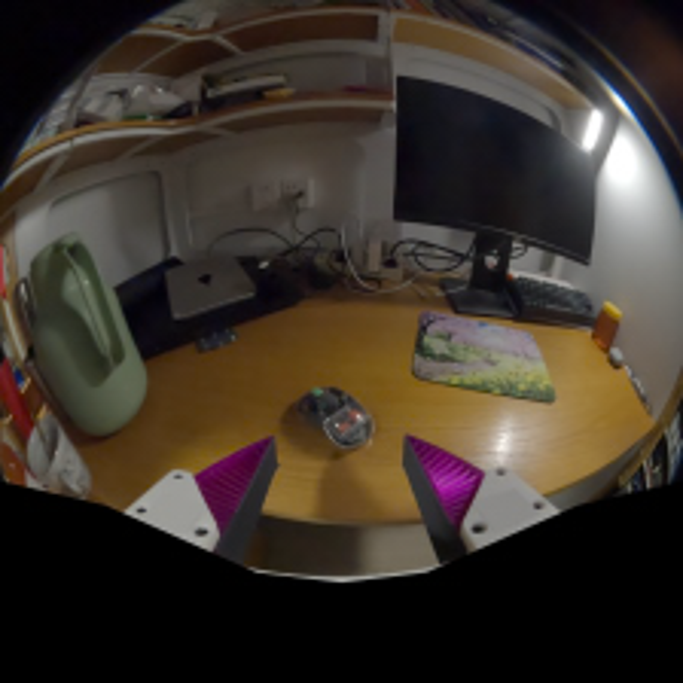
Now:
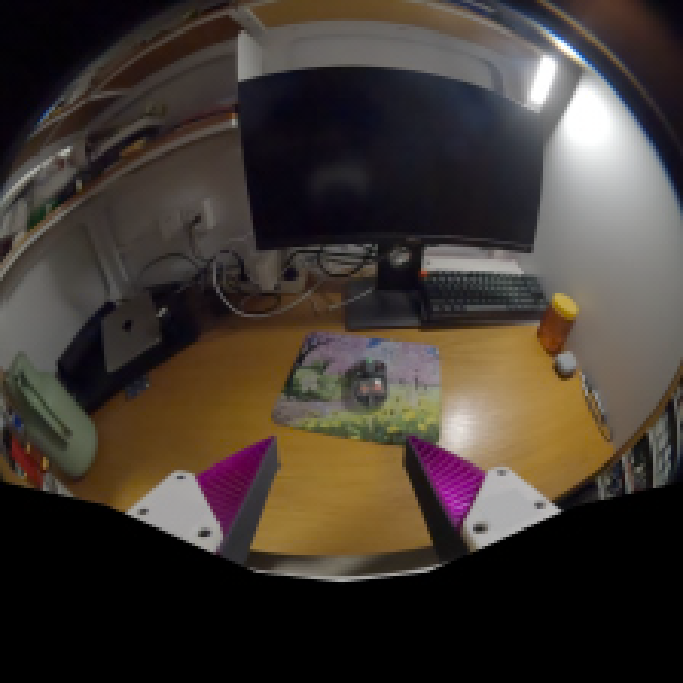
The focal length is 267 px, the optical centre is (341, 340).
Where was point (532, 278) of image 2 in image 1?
[583, 294]
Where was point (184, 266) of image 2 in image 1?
[269, 242]
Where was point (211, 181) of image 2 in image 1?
[320, 162]
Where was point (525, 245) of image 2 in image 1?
[585, 258]
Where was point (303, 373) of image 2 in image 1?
[431, 340]
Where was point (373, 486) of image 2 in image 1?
[523, 432]
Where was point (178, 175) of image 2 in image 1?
[283, 149]
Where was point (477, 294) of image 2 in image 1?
[550, 297]
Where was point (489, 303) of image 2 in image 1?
[560, 305]
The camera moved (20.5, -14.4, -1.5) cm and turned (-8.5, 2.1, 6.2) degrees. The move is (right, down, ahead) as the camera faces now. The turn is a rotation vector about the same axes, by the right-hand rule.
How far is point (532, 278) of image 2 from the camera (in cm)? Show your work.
Same point in image 1: (583, 294)
Lens distortion: too large to triangulate
Depth by eye ≈ 56.6 cm
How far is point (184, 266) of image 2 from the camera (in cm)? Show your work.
Same point in image 1: (269, 242)
Lens distortion: too large to triangulate
Depth by eye ≈ 71.8 cm
